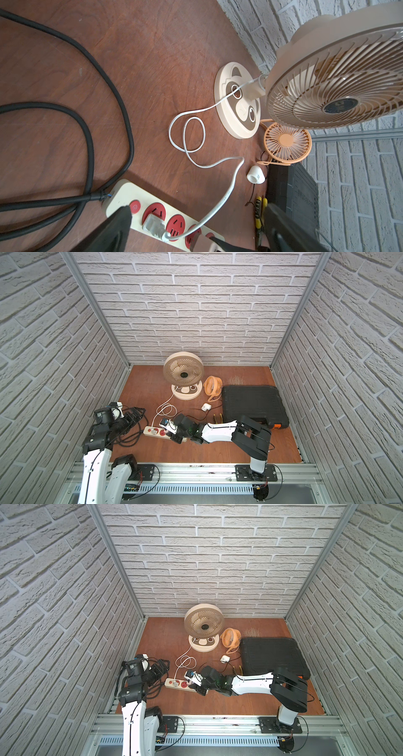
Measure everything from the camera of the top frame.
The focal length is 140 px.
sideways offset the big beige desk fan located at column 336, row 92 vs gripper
Right by 225 mm

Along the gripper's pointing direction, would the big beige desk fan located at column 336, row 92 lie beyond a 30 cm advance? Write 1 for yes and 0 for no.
0

